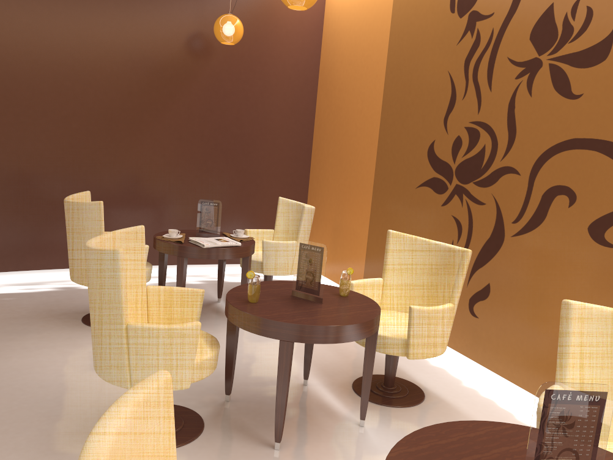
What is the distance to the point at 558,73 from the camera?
3362mm

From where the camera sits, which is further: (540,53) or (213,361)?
(540,53)

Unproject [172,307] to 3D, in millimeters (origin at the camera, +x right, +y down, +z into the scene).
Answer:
(-763, 440, 3102)

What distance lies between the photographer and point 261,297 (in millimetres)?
3050

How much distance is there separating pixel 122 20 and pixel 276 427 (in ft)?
14.6

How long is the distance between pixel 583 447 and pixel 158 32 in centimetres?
548

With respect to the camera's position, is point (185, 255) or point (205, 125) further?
point (205, 125)

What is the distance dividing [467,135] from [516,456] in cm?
292

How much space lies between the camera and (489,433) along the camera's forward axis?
1731mm

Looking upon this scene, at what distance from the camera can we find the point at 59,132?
5.30m

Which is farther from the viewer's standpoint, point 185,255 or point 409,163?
point 409,163

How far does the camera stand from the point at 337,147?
6.04 metres

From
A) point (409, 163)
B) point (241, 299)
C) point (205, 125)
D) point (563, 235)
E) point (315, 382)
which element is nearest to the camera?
point (241, 299)

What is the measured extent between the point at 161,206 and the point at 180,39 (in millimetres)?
1797

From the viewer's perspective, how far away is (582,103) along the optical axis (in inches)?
126

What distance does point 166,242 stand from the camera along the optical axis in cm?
439

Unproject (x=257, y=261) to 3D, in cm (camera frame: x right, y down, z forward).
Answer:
(-46, 29, 504)

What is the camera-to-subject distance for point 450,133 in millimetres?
4283

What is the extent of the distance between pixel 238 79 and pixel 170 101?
82 cm

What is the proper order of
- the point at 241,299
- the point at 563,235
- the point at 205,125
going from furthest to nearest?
the point at 205,125 → the point at 563,235 → the point at 241,299

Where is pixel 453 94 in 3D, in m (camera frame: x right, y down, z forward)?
(1.16, -1.07, 4.27)

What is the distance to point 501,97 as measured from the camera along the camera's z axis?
3.79 metres

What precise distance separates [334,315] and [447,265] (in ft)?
3.61
